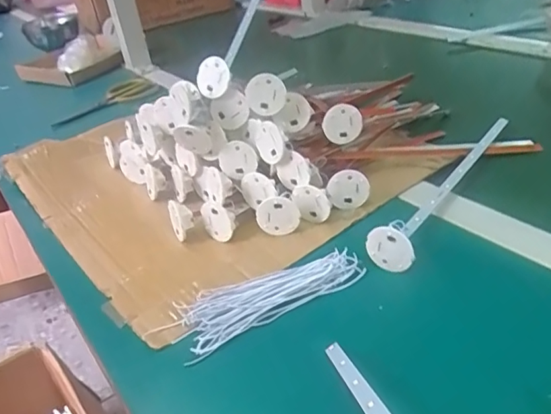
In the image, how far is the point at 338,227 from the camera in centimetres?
48.3

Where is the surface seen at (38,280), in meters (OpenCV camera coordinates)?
(-0.770, 0.237, 1.703)

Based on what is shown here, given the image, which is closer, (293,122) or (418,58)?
(293,122)

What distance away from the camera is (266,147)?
493 millimetres

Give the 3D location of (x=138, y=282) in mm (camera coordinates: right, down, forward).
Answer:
(-120, 66, 458)

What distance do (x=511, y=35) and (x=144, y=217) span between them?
0.735 m

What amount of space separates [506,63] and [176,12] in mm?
946

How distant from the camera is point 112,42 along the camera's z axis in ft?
3.612

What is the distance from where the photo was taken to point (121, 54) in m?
1.102

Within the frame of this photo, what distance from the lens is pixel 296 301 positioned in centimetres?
40.2

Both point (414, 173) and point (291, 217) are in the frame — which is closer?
point (291, 217)

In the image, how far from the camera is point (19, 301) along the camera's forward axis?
5.814 ft

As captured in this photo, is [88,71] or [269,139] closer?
[269,139]

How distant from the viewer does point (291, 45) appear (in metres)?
1.165

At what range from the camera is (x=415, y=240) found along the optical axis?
434 millimetres

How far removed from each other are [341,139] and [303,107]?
50 mm

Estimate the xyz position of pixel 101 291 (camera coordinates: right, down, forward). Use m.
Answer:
(-0.151, 0.073, 0.454)

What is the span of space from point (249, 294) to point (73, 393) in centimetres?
81.1

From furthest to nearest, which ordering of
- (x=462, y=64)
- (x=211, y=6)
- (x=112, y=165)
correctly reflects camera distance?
(x=211, y=6), (x=462, y=64), (x=112, y=165)

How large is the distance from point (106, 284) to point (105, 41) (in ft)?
2.628

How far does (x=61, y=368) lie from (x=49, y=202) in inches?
22.33

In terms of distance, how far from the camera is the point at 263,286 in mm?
412

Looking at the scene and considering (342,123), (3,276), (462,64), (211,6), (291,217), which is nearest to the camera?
(291,217)
